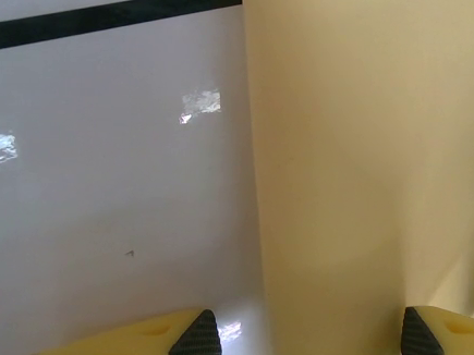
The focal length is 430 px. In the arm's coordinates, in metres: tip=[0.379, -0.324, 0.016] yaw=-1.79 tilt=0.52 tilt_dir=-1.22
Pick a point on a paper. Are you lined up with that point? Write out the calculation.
Paper: pixel (396, 17)
Going straight down, the gripper lands at: (303, 320)
Offset right in the picture ≈ 0.020 m
Offset up in the picture ≈ 0.065 m
Picture right, in the arm's axes = (cos(yaw), sin(yaw)) = (cos(-1.79), sin(-1.79)) = (-0.217, -0.976)
Picture up, in the arm's axes = (-sin(yaw), cos(yaw)) = (0.976, -0.217)
Move = offset right * picture right + offset up * picture up = 0.020 * (-0.217, -0.976) + 0.065 * (0.976, -0.217) = (0.059, -0.034) m
Goal = tip + move = (0.379, -0.324) + (0.059, -0.034) = (0.438, -0.358) m
Length of the move = sqrt(0.059^2 + (-0.034)^2) = 0.068 m
Lined up (within 0.02 m)? 0.068 >= 0.02, so no
